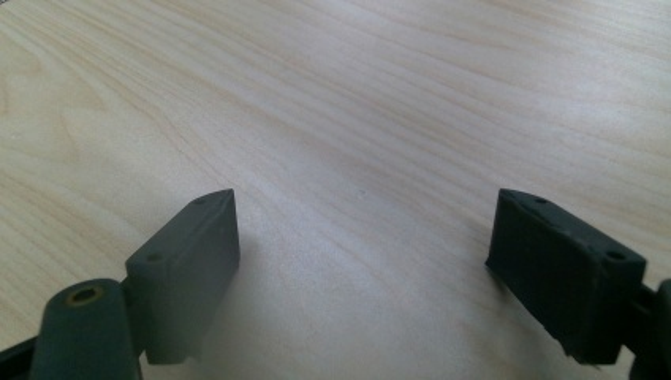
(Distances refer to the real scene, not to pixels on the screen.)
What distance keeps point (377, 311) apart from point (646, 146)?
0.377 feet

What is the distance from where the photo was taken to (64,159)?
121mm

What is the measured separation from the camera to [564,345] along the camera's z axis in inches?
2.70

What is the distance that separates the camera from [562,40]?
151mm

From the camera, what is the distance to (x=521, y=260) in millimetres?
79

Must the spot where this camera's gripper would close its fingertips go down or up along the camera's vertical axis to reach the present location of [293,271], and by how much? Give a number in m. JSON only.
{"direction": "down", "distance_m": 0.018}

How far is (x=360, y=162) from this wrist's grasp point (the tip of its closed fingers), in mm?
18

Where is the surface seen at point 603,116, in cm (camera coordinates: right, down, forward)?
(10.2, -2.8, 13.0)

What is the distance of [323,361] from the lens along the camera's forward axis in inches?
3.53

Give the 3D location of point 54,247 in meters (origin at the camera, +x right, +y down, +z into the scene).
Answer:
(-0.086, 0.018, 0.105)

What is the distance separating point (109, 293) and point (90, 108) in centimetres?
11.1

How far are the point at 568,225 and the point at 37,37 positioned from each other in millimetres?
214

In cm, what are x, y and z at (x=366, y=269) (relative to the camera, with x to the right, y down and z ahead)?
(0.9, 2.4, 10.2)

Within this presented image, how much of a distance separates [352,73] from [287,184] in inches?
2.26

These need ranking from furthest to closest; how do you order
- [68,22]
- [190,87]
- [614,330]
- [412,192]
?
[68,22] → [190,87] → [412,192] → [614,330]

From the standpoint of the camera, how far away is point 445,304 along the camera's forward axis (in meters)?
0.097

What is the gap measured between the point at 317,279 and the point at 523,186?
0.247 ft

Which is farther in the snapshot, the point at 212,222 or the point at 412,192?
the point at 412,192

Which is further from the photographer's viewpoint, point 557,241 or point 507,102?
point 507,102

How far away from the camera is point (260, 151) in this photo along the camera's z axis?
0.123 meters

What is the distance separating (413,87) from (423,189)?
0.153 feet

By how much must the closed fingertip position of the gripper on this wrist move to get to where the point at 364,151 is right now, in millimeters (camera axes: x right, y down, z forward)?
(2, -20, 10)

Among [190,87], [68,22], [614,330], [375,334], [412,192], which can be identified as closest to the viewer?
[614,330]

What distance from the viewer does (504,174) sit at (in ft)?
0.385

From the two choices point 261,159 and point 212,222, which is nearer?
point 212,222

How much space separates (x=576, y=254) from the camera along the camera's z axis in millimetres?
65

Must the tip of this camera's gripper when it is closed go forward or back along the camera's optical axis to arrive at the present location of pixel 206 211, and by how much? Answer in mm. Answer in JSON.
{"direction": "back", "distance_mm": 40}
